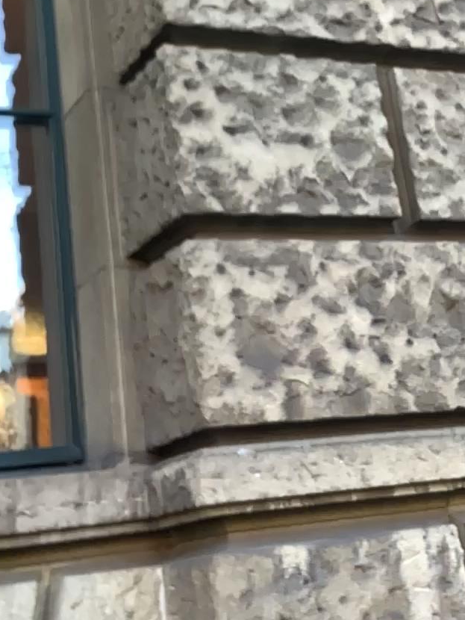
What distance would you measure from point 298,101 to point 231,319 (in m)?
0.63

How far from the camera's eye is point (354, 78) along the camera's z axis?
317cm

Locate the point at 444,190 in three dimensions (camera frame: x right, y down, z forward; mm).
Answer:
(570, -318, 3198)

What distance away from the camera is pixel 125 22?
2.99 m

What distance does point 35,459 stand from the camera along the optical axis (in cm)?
315

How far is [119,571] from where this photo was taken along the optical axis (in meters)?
2.90

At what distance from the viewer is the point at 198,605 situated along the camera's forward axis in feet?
9.02

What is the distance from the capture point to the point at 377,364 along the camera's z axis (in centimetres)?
295

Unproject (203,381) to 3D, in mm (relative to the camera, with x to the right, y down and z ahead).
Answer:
(-66, 161, 2813)

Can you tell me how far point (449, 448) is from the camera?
298 centimetres

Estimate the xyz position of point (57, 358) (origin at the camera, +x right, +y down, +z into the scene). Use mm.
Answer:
(-471, 128, 3331)

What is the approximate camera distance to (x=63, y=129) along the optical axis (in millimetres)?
3357

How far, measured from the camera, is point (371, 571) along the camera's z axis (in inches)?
111
